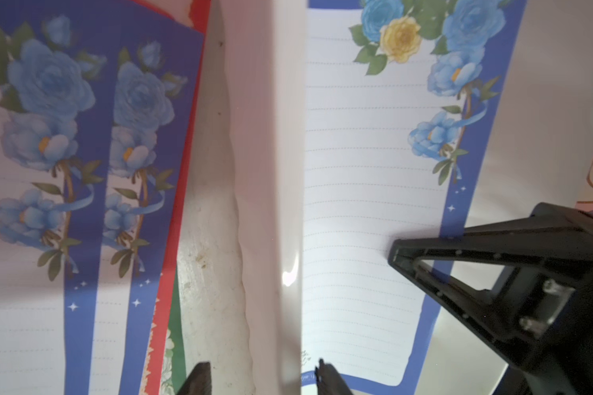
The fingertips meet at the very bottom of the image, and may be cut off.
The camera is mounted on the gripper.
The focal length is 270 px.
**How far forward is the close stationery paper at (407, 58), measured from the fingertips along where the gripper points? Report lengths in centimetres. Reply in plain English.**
Ignoring sideways offset, the close stationery paper at (407, 58) is ahead of the fingertips along the approach axis by 8.5 centimetres.

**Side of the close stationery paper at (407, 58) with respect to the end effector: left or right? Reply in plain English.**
The side of the gripper that the close stationery paper at (407, 58) is on is the right.

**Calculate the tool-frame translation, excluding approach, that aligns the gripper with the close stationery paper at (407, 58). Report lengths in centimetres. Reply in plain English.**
The sideways and vertical offset from the gripper's axis to the close stationery paper at (407, 58) is 6.9 centimetres to the right and 9.9 centimetres up.

